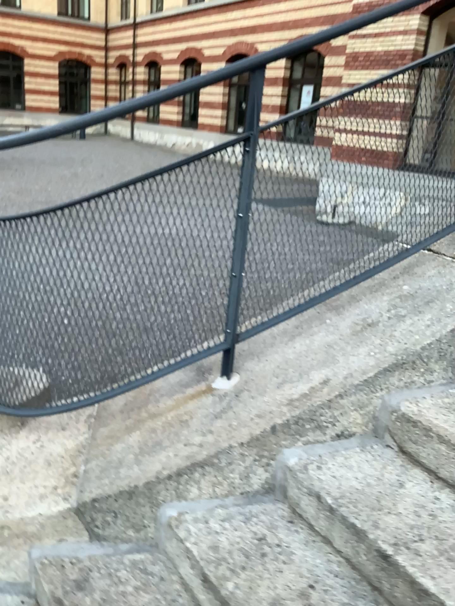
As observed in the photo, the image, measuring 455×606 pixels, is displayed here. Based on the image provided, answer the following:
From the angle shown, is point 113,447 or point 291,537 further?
point 113,447

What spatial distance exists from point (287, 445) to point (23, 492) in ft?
2.55

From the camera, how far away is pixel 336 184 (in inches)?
63.0

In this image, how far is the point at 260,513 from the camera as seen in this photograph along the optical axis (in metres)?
1.42

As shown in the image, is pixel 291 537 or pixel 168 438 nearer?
pixel 291 537

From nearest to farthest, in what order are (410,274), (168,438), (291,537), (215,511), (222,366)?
(291,537) < (215,511) < (168,438) < (222,366) < (410,274)

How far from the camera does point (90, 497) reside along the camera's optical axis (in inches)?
56.7

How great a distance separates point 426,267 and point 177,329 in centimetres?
97

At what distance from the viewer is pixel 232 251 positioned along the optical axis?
1.56m

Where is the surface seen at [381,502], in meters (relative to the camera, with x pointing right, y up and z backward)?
(0.40, -0.54, -1.33)

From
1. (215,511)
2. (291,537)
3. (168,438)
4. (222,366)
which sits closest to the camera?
(291,537)

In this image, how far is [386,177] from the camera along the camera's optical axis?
166 centimetres

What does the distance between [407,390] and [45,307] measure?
1.16 m

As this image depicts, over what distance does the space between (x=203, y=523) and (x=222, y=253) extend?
2.54ft

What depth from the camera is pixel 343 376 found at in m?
1.53

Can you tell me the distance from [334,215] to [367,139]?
0.25 meters

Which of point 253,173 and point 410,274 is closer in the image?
point 253,173

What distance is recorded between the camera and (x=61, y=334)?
5.29 feet

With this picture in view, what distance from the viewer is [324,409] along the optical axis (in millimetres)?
1503

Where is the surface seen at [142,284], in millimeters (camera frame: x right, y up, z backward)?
(-259, 38, -1562)

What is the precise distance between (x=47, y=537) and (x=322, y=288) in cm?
114

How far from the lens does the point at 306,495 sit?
140 centimetres

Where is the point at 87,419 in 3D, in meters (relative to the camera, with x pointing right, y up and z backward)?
(-0.48, -0.42, -1.74)
